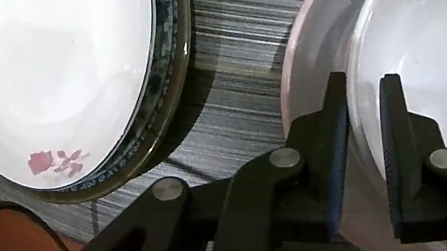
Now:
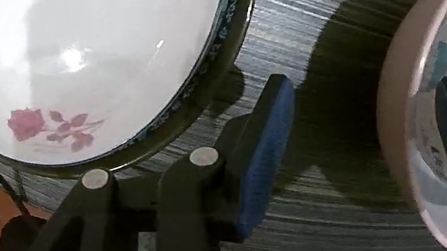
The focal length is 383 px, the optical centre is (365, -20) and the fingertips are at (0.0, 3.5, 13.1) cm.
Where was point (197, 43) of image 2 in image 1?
[140, 83]
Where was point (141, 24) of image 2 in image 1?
[111, 71]
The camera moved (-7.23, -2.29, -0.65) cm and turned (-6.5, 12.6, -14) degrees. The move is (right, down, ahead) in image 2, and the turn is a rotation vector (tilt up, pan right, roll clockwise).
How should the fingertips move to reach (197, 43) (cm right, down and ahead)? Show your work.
Match in image 1: (140, 83)
Lens distortion: too large to triangulate
Depth by eye ≈ 12.9 cm
Right of the camera ≈ -6.1 cm
Down from the camera ≈ 2.3 cm
From the fingertips = (right, down, depth) - fingertips = (-6.1, 2.3, 12.9) - (0.0, 3.5, 13.1) = (-6.1, -1.2, -0.2) cm
Would the fingertips close on that exact spot? no
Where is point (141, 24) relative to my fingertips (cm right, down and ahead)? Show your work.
Match in image 1: (111, 71)
Lens distortion: too large to triangulate
Depth by eye ≈ 13.1 cm
Right of the camera ≈ -8.7 cm
Down from the camera ≈ 1.7 cm
From the fingertips = (right, down, depth) - fingertips = (-8.7, 1.7, 13.1) - (0.0, 3.5, 13.1) = (-8.7, -1.8, 0.0) cm
Would the fingertips close on that exact spot? no
